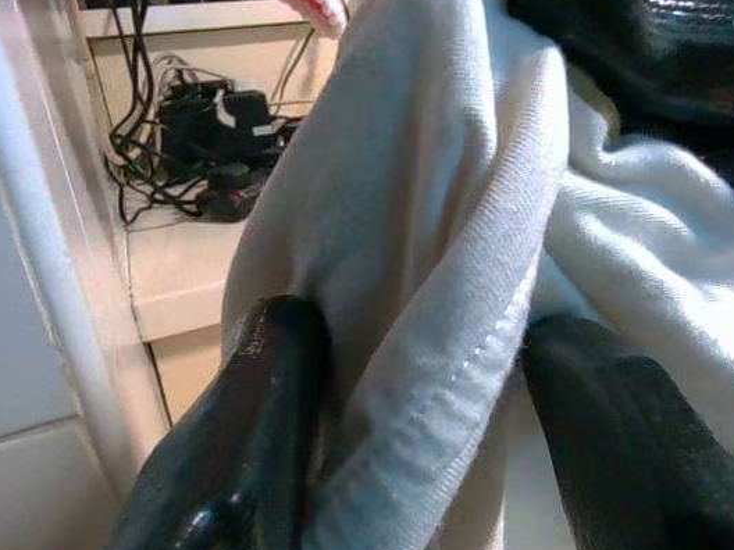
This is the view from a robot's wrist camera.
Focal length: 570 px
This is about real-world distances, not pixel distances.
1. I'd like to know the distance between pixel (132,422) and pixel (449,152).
21.5 cm
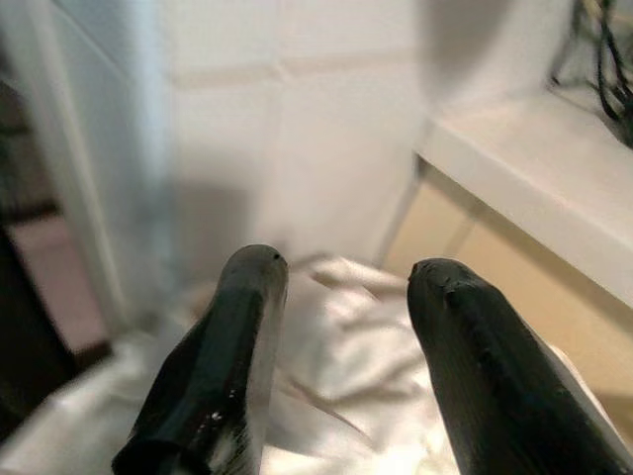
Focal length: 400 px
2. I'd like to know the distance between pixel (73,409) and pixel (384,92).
25.0 cm
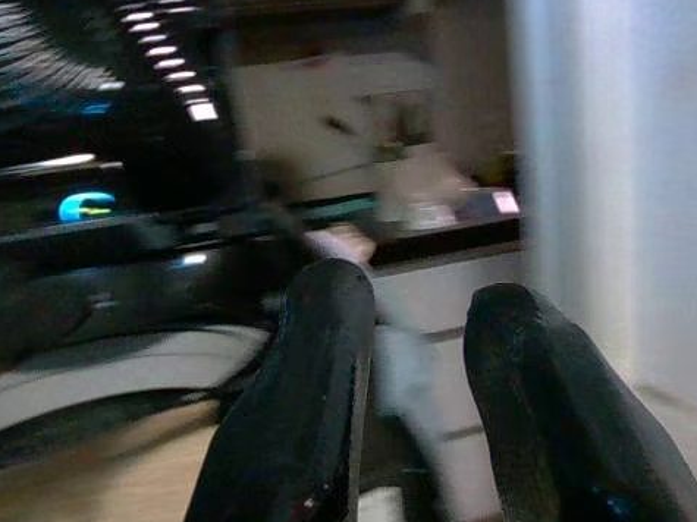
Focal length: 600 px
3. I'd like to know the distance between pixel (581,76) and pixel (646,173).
5.0 cm
